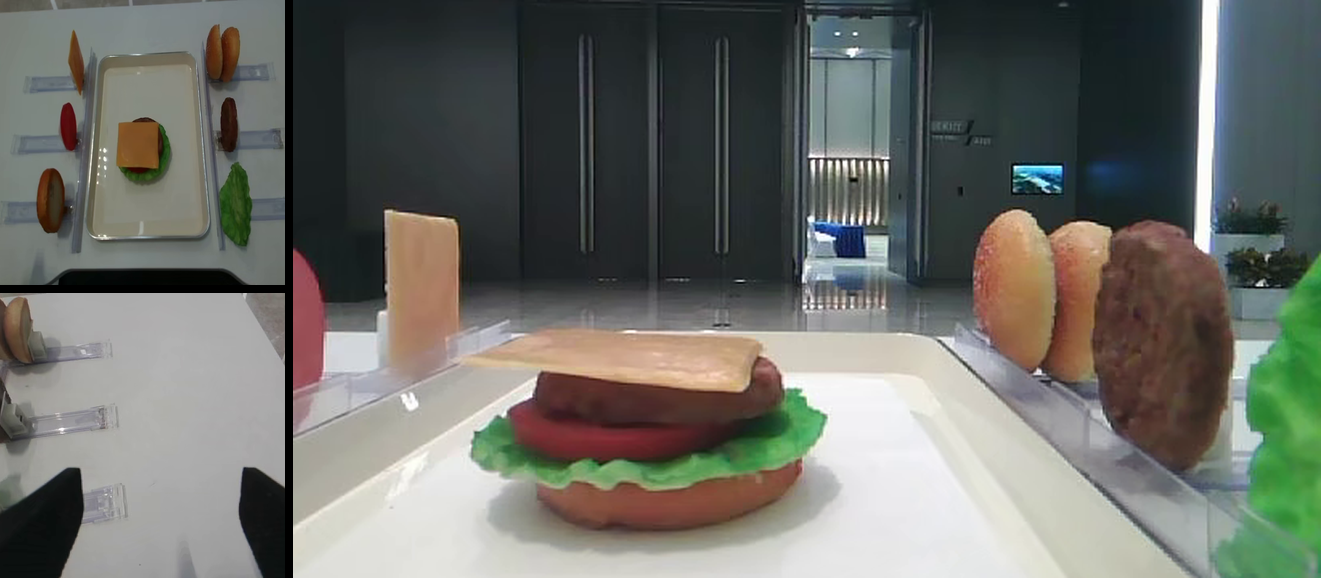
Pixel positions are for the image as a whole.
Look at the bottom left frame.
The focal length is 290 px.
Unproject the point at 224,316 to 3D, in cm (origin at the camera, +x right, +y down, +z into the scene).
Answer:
(15.3, -22.2, 52.7)

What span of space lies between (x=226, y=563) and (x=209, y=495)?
0.239ft

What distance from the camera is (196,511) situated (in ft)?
1.073

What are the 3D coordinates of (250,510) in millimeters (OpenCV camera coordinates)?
(41, 28, 107)

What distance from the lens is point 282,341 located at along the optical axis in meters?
1.441

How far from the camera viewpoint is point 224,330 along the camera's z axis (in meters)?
0.504

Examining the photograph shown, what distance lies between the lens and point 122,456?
374mm

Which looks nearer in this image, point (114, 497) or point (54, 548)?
point (54, 548)

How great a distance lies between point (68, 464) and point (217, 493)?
0.186m

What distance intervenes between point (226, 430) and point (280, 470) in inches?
3.31

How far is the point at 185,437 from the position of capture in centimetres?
38.2

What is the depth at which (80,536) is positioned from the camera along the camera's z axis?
0.323m

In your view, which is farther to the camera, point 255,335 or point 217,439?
point 255,335

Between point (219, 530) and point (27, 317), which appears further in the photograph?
point (27, 317)

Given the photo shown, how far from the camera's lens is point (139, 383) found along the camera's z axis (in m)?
0.444

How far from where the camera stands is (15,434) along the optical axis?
15.34 inches

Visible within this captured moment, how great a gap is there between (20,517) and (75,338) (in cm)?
48.2
